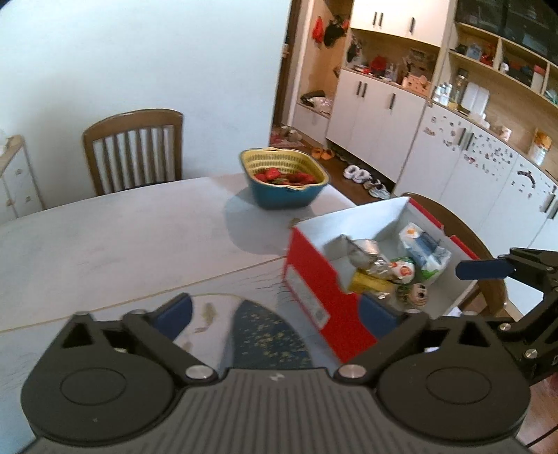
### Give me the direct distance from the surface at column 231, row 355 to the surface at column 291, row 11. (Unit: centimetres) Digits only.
333.3

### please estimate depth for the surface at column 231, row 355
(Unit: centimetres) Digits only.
30.5

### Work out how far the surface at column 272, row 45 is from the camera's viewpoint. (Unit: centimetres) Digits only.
106.0

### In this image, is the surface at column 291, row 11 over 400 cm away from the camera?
Nope

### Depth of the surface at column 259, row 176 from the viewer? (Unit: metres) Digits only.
0.570

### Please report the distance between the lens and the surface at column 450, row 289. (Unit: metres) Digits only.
0.416

